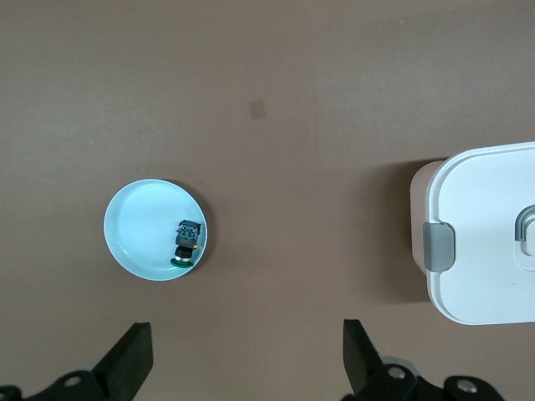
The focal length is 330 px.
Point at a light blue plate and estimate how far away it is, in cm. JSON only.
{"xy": [145, 212], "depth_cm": 58.2}
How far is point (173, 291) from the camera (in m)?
0.610
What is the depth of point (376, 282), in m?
0.587
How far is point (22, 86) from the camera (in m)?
0.556
